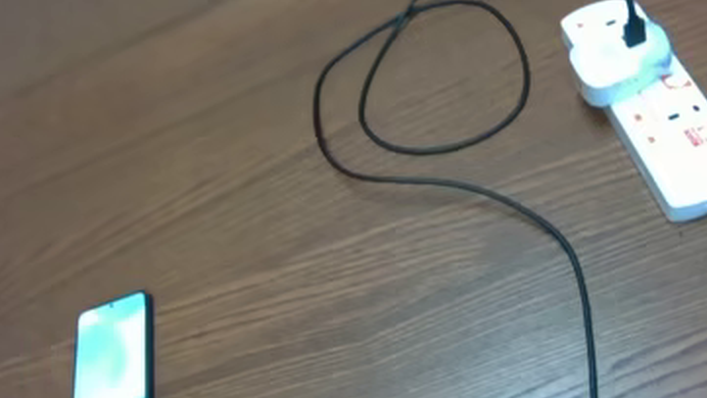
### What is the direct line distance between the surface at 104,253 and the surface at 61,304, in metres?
Straight line: 0.061m.

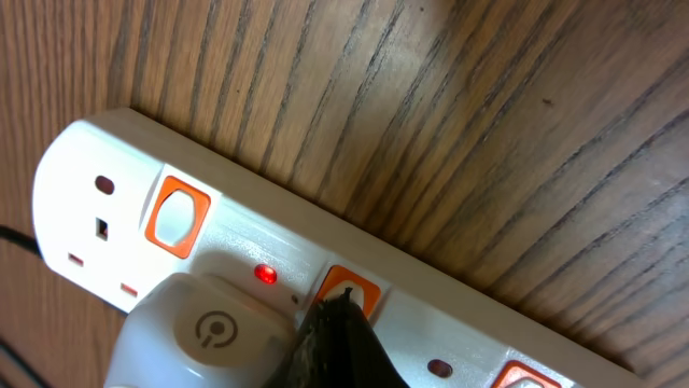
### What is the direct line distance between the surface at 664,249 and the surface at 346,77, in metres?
Straight line: 0.092m.

